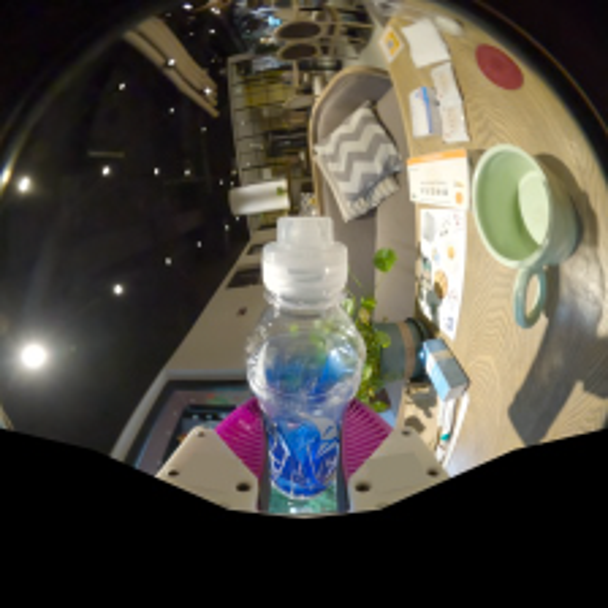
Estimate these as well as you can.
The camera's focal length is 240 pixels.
Operator: How far off is the spot at (202, 185) from whoever took this picture? Roughly is fine.
Robot: That's 14 feet.
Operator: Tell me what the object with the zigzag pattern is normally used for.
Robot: It is a cushion, normally used to make a seat more comfortable.
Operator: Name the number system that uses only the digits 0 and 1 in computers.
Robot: Binary
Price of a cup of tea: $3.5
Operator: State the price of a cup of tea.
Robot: $3.5
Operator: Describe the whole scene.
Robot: A gripper with magenta ridged pads holds a clear plastic bottle in a wide, fisheye view of an indoor space. A wooden table with a green mug, papers and a small blue box runs along the right side, with a leafy plant and a cushioned seat nearby. The left side shows a dark ceiling dotted with bright lights.
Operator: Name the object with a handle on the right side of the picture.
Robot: A light green mug
